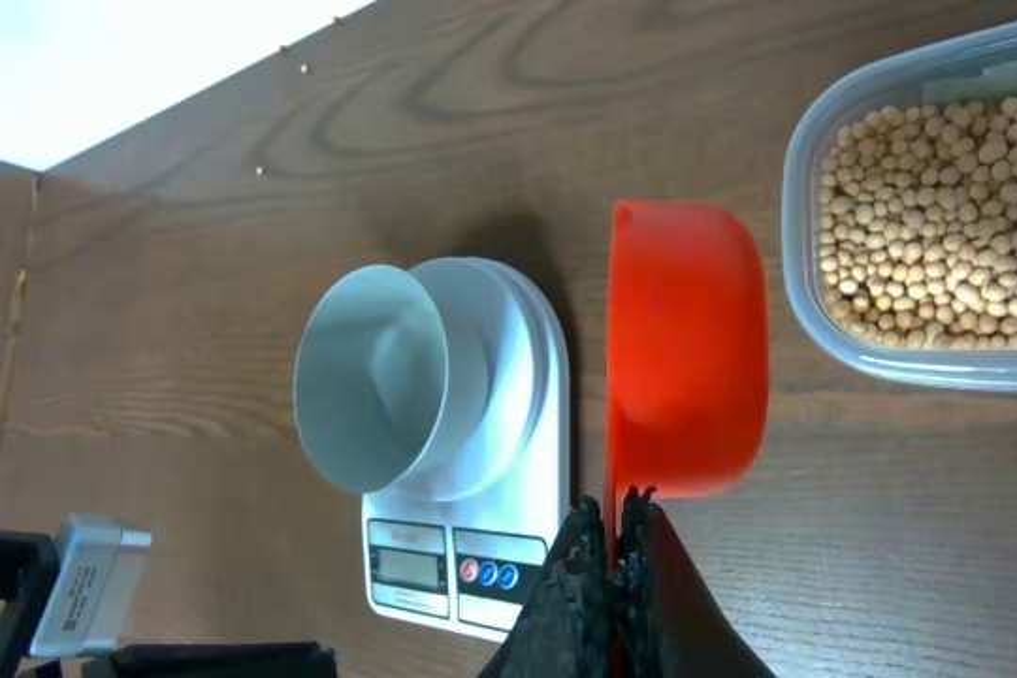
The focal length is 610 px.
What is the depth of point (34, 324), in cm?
76.3
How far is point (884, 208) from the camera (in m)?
0.23
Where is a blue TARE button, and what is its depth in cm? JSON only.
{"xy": [486, 575], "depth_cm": 34.4}
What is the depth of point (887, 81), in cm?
22.2
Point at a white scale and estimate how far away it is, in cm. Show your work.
Position in the image: (462, 524)
Opposite edges: (440, 628), (513, 269)
Apparent size = √((513 − 440)² + (628 − 269)²) = 366 px
Physical size ≈ 21.7 cm
Distance from the camera = focal length × physical size / apparent size = 610 × 21.7 / 366 = 36.2 cm
